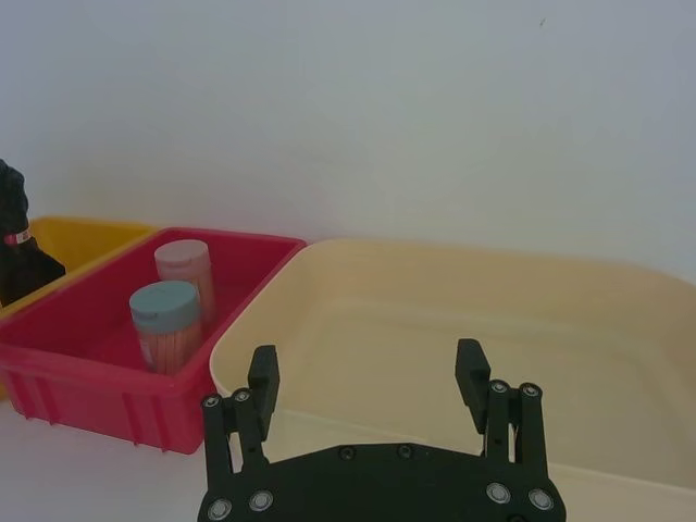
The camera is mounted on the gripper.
(1) Which is closer to the camera if you compare the spot at pixel column 401, row 404 and the spot at pixel column 78, row 500? Tell me briefly.
Solution: The spot at pixel column 78, row 500 is the nearer one.
(2) please estimate depth for the spot at pixel column 579, row 324
Tell me briefly.
Solution: Its depth is about 402 millimetres.
(3) From where this photo was taken, how far away is the spot at pixel column 417, row 87? Tell me briefly.
Solution: Close to 388 millimetres.
(4) Distance of the spot at pixel column 597, row 311 from the lens? Tell me briefly.
Solution: I'd say 394 millimetres.
(5) Can you measure the spot at pixel column 579, row 324 to the spot at pixel column 542, row 173? Tell me briefly.
Solution: Just about 147 millimetres.
